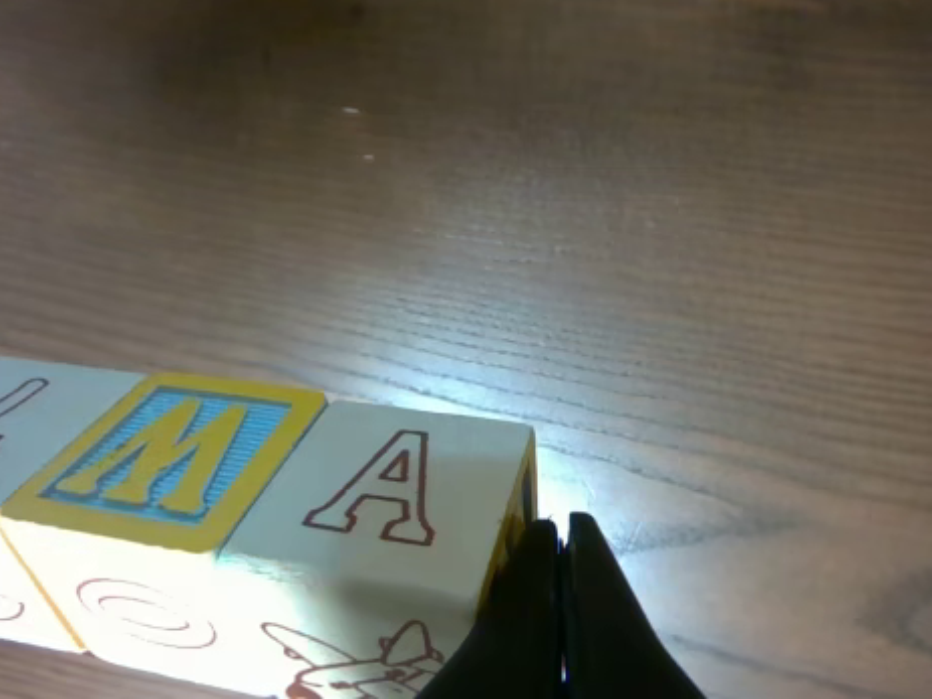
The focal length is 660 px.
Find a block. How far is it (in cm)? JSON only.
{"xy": [117, 524], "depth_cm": 8.4}
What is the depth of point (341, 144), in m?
0.244
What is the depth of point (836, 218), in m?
0.227
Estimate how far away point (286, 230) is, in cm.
25.2
